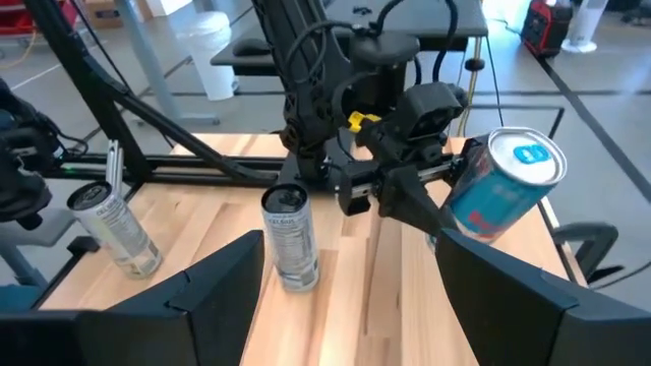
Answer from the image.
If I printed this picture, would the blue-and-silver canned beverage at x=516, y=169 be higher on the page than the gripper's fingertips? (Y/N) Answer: Y
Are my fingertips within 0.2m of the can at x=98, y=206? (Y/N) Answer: N
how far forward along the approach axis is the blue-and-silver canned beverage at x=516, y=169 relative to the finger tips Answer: 10.7cm
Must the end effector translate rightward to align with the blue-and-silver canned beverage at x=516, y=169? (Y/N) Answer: Y
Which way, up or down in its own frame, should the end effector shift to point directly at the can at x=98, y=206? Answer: down
